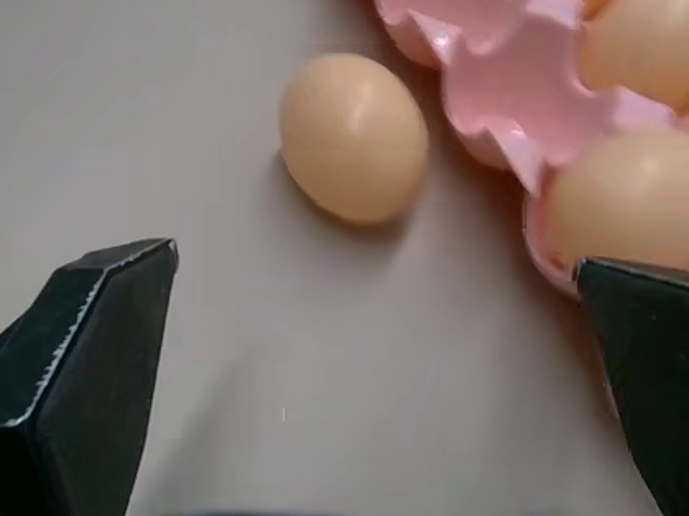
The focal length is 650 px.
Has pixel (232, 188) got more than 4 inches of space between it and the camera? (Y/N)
Y
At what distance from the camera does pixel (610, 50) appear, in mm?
about 195 millimeters
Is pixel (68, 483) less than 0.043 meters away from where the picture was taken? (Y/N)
N
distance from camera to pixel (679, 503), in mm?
about 78 millimeters
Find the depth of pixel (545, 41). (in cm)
about 20.0 centimeters
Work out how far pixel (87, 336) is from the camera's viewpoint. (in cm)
about 6.7 centimeters
